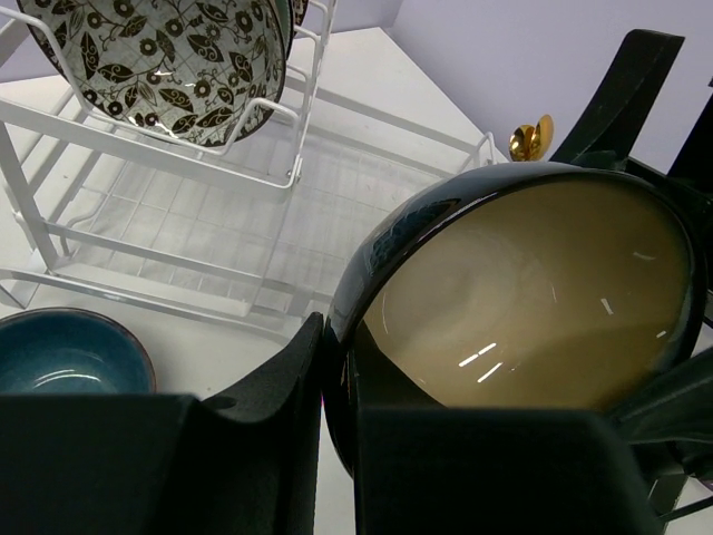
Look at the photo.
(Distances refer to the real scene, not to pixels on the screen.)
the spot at (199, 383) to the spot at (490, 192) dist: 358mm
the spot at (657, 59) to the spot at (149, 187) dist: 458mm
the spot at (628, 163) to the spot at (237, 388) dist: 198mm
